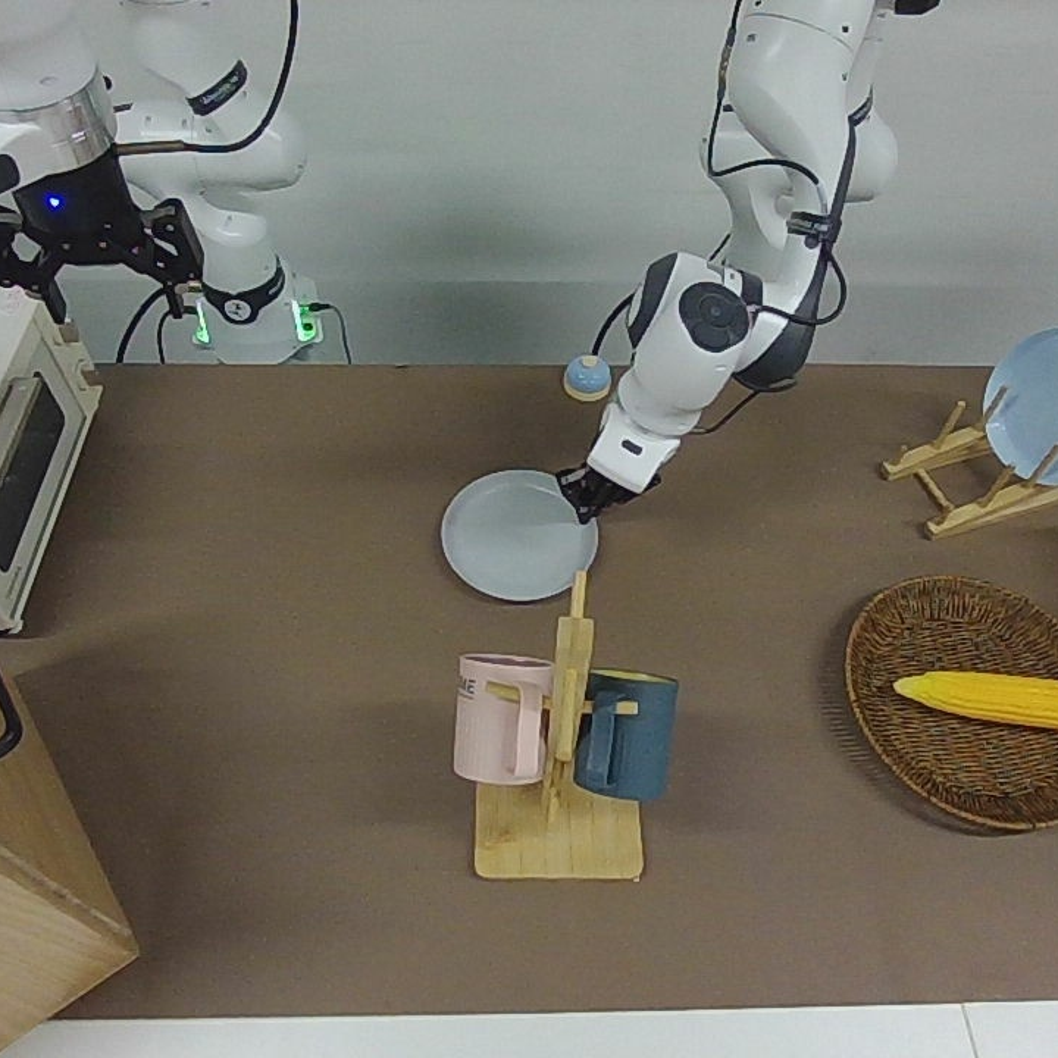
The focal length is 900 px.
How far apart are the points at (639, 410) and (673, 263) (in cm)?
14.6
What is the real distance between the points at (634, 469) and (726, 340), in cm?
15.7
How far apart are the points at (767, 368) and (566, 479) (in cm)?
24.5
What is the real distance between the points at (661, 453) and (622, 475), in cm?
4.8
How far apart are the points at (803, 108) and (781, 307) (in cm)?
17.7
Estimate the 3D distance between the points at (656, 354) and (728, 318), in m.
0.071
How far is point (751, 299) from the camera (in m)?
0.875
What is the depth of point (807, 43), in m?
0.790
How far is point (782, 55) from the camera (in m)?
0.797
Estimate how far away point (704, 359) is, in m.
0.801
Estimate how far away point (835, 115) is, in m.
0.825
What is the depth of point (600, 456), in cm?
88.4
